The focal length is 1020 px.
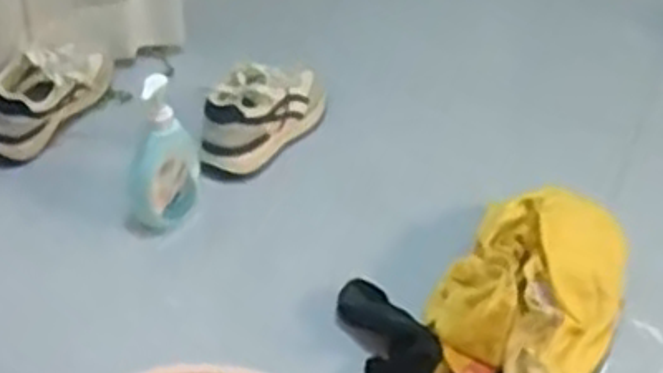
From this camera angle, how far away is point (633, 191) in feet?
4.774

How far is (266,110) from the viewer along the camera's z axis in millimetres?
1430

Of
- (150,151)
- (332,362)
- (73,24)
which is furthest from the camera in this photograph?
(73,24)

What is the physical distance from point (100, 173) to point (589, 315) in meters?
0.729

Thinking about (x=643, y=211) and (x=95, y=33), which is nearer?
(x=643, y=211)

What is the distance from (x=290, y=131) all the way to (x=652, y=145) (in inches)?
22.41

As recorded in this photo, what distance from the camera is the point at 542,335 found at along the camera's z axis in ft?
3.710

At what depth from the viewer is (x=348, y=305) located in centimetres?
119.9

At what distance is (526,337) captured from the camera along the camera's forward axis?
1.131 metres

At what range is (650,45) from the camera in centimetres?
213.5

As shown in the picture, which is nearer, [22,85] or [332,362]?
[332,362]

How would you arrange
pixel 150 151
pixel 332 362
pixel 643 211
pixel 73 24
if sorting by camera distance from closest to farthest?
pixel 332 362
pixel 150 151
pixel 643 211
pixel 73 24

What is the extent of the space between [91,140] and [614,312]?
79.5 centimetres

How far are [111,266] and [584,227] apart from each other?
2.068ft

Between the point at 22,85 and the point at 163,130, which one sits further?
the point at 22,85

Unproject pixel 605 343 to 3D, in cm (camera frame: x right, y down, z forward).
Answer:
(30.2, 17.4, 114.5)

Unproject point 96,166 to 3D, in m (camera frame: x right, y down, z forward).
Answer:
(-0.348, -0.029, 1.495)

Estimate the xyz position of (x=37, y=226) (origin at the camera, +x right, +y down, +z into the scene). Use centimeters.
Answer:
(-41.5, 5.6, 141.5)

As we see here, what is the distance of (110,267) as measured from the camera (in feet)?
4.576

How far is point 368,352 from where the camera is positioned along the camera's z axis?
1161mm

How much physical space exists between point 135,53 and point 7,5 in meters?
0.246

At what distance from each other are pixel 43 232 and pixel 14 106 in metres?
0.184

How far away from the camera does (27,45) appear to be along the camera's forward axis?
1.519 metres
